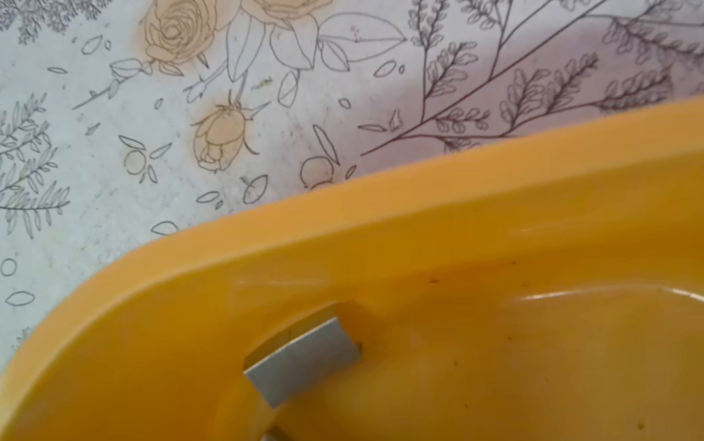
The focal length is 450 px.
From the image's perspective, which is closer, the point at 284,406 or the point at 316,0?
the point at 284,406

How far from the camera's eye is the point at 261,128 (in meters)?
0.13

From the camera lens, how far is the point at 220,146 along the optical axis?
135mm

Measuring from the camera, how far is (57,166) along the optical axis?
147 mm

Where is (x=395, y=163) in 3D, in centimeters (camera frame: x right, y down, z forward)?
(1.1, -1.4, 12.3)

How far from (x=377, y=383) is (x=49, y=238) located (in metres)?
0.11

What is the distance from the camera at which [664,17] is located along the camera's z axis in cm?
11.3

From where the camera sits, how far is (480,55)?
0.400ft

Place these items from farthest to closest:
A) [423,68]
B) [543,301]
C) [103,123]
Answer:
[103,123] → [423,68] → [543,301]

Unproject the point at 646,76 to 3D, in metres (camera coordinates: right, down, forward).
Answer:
(0.072, -0.033, 0.112)

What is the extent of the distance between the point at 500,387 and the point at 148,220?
0.11 m

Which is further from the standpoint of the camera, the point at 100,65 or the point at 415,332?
the point at 100,65

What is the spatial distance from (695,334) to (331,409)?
8.2 cm

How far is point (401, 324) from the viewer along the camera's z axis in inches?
4.36

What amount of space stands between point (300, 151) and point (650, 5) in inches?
3.76

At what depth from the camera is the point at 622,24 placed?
11.5cm

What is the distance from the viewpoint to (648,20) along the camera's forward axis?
0.11 metres

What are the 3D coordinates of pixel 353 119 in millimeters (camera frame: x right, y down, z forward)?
(0, -26, 127)

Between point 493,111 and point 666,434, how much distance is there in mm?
78

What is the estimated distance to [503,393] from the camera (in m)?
0.10

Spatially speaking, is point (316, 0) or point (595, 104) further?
point (316, 0)

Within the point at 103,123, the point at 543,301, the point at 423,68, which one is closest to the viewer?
the point at 543,301

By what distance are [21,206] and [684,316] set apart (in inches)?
7.50
